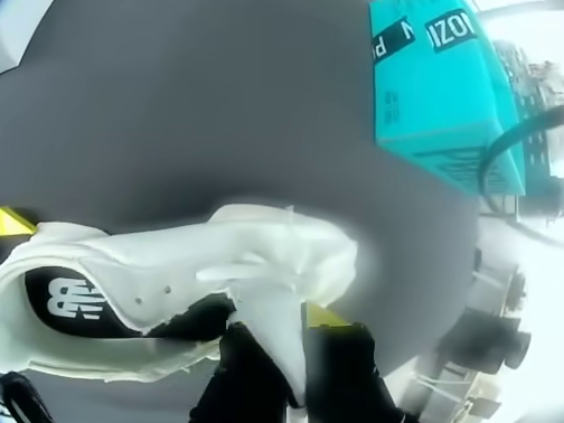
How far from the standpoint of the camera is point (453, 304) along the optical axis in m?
0.45

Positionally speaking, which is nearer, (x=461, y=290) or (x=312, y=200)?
(x=312, y=200)

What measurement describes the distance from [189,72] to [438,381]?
341.4 centimetres

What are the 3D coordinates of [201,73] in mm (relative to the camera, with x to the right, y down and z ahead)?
(-73, -121, 175)

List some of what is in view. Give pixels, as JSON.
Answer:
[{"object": "raised tongue", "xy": [276, 330]}]

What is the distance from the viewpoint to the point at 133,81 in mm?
147

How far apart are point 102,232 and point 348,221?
0.24m

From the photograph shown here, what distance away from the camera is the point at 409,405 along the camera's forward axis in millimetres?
2003

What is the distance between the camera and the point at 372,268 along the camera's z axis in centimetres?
27.7

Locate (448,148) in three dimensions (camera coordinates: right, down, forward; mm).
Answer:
(191, -75, 218)

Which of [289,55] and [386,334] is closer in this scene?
[289,55]

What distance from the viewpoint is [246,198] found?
200 mm

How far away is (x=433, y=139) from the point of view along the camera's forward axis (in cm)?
20.9

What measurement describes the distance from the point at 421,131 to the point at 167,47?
26.3 cm

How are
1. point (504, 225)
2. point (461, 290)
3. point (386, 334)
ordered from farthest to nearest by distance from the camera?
point (504, 225), point (461, 290), point (386, 334)

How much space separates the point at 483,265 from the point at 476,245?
227.7cm

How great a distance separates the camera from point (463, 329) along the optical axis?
1.26 meters

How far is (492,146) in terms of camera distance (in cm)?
17.0
